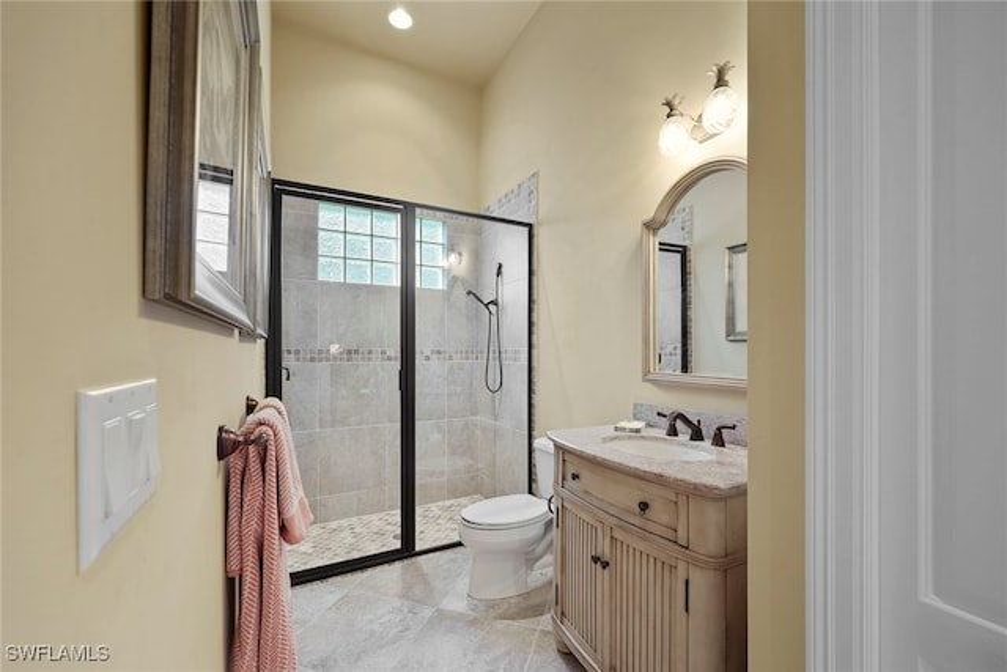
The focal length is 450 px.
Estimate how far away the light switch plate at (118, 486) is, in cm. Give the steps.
Edges: (84, 389), (87, 568)
Physical span ≈ 13.9 cm
Span in the image = √((87 − 84)² + (568 − 389)²) = 179 px
Distance = focal length × physical span ÷ span in the image = 450 × 13.9 ÷ 179 = 34.9 cm
